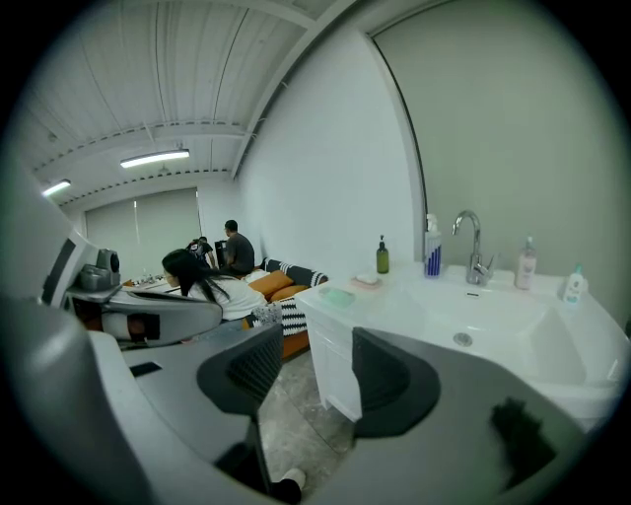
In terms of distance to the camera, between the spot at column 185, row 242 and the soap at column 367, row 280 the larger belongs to the spot at column 185, row 242.
